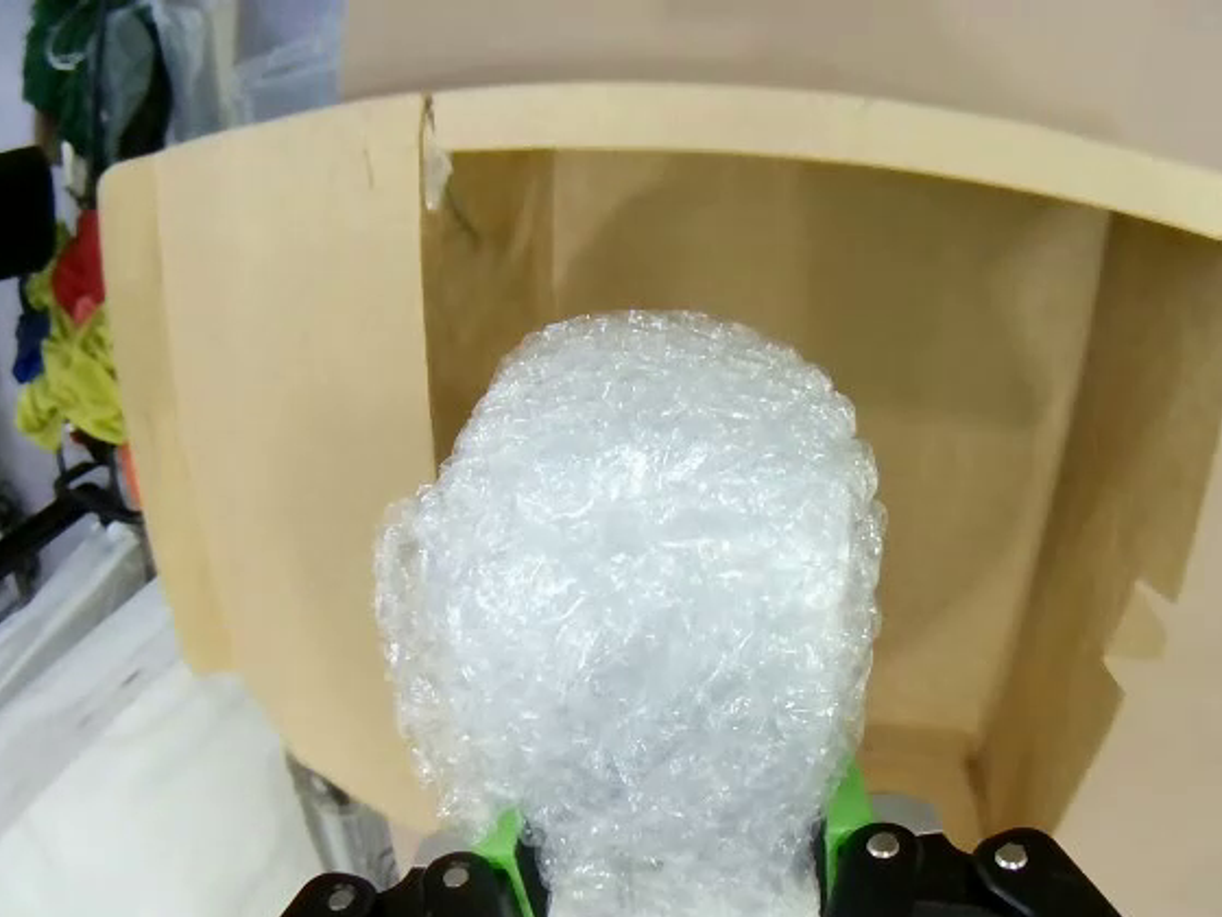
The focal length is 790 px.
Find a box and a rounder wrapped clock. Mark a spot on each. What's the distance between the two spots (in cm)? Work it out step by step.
Box: at (991, 437), depth ≈ 25.0 cm
Rounder wrapped clock: at (631, 680), depth ≈ 11.3 cm
Gap in the image plane ≈ 12.5 cm
Depth gap = 25.0 − 11.3 = 13.7 cm
Straight-line distance = √(gap in the image plane² + depth gap²) = √(12.5² + 13.7²) = 18.5 cm
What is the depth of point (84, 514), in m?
1.399
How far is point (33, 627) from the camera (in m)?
1.231
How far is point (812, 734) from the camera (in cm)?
11.7
